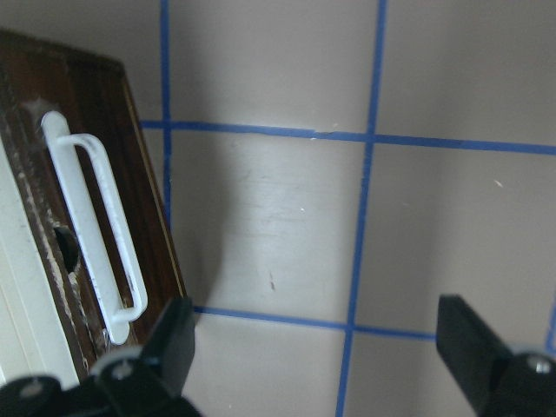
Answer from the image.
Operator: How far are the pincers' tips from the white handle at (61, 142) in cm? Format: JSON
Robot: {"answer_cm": 27.3}
